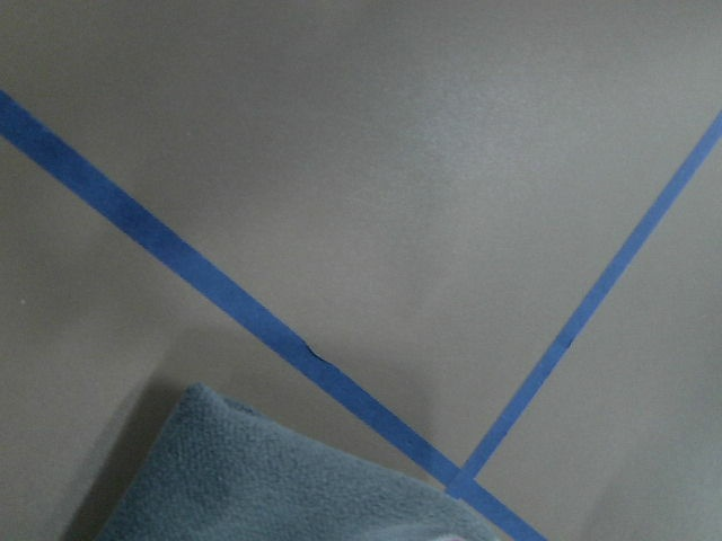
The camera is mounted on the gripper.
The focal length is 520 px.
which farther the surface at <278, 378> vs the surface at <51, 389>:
surface at <278, 378>
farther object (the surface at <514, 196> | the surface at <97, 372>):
surface at <514, 196>
